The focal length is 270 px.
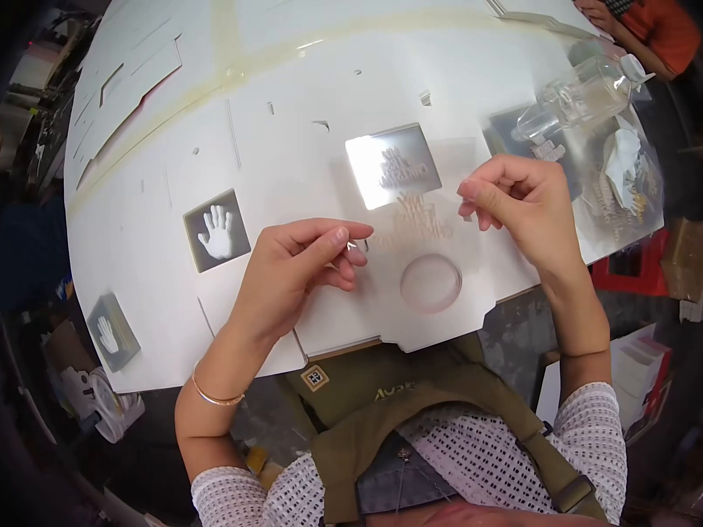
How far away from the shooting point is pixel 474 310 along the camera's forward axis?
0.290 m

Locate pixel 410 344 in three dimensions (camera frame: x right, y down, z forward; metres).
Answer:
(0.068, 0.095, 0.302)

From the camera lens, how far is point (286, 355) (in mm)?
312

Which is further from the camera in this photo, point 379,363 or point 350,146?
point 379,363

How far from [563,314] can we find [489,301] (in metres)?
0.093

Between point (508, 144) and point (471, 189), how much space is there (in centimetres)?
14.5

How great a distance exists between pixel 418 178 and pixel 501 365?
1195 millimetres

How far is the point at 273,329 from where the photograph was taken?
0.211m

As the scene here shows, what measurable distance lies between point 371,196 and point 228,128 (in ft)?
0.654

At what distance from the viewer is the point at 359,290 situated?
11.62 inches

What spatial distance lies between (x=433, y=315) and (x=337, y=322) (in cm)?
11.1

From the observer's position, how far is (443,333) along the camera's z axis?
297 mm

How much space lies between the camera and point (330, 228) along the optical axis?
21.1cm

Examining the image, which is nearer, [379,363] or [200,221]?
[200,221]

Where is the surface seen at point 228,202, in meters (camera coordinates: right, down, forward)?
(-0.145, -0.073, 0.291)

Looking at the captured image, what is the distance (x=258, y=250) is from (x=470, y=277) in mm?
225

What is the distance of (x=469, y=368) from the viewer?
320mm

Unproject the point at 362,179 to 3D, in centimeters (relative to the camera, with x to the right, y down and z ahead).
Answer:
(1.1, -9.0, 27.9)

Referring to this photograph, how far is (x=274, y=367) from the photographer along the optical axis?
31.3cm

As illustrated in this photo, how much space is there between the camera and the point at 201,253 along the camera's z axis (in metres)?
0.301
